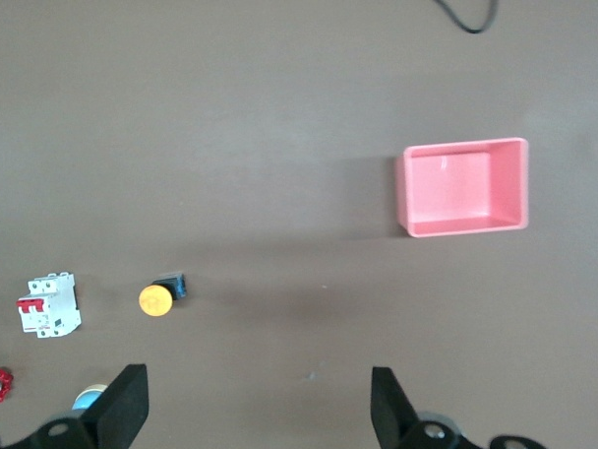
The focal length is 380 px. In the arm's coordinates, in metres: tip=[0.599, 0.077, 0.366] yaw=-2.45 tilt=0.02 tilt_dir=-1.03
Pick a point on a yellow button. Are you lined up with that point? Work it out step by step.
Yellow button: pixel (155, 299)
Where the gripper would land: (277, 254)
Offset right in the image ≈ -0.148 m
Offset up in the image ≈ -0.044 m
Image right, in the arm's axes = (cos(yaw), sin(yaw)) = (cos(-2.45), sin(-2.45)) = (-0.770, -0.638)
Image up, in the arm's axes = (-sin(yaw), cos(yaw)) = (0.638, -0.770)
Move = offset right · image right + offset up · image up = -0.148 · (-0.770, -0.638) + (-0.044) · (0.638, -0.770) = (0.086, 0.128) m
Goal = tip + move = (0.599, 0.077) + (0.086, 0.128) = (0.685, 0.205) m
Distance to move = √(0.086² + 0.128²) = 0.154 m
Lined up (within 0.02 m)? 0.154 ≥ 0.02, so no
